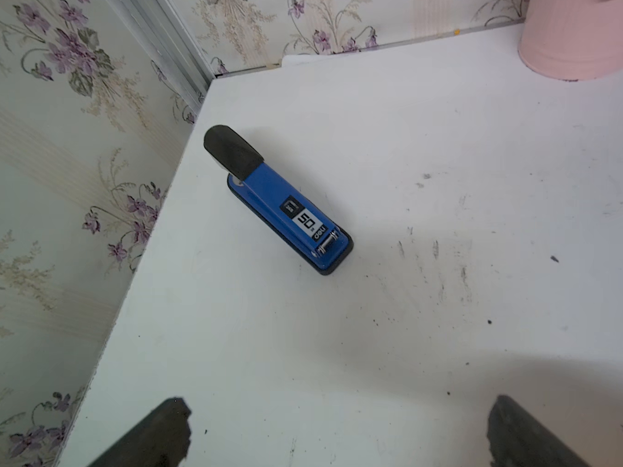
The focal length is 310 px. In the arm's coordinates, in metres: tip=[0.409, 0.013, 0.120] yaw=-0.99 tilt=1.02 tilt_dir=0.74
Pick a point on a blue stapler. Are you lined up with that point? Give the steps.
Blue stapler: pixel (279, 204)
Going straight down, the gripper lands at: (386, 420)
Offset right in the image ≈ -0.063 m
Offset up in the image ≈ 0.132 m
Image right, in the arm's axes = (cos(yaw), sin(yaw)) = (cos(-0.99), sin(-0.99)) = (0.549, -0.836)
Image up, in the arm's axes = (-sin(yaw), cos(yaw)) = (0.836, 0.549)
Move = offset right * image right + offset up * image up = -0.063 * (0.549, -0.836) + 0.132 * (0.836, 0.549) = (0.076, 0.125) m
New position = tip + move = (0.409, 0.013) + (0.076, 0.125) = (0.485, 0.138) m
Distance to move = sqrt(0.076^2 + 0.125^2) = 0.146 m
Lined up (within 0.02 m)? 0.146 >= 0.02, so no
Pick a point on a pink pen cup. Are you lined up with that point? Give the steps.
Pink pen cup: pixel (580, 22)
Going straight down, the gripper lands at: (386, 420)
Offset right in the image ≈ 0.169 m
Offset up in the image ≈ 0.236 m
Image right, in the arm's axes = (cos(yaw), sin(yaw)) = (cos(-0.99), sin(-0.99)) = (0.549, -0.836)
Image up, in the arm's axes = (-sin(yaw), cos(yaw)) = (0.836, 0.549)
Move = offset right * image right + offset up * image up = 0.169 * (0.549, -0.836) + 0.236 * (0.836, 0.549) = (0.290, -0.012) m
New position = tip + move = (0.409, 0.013) + (0.290, -0.012) = (0.699, 0.001) m
Distance to move = sqrt(0.290^2 + (-0.012)^2) = 0.290 m
Lined up (within 0.02 m)? 0.290 >= 0.02, so no
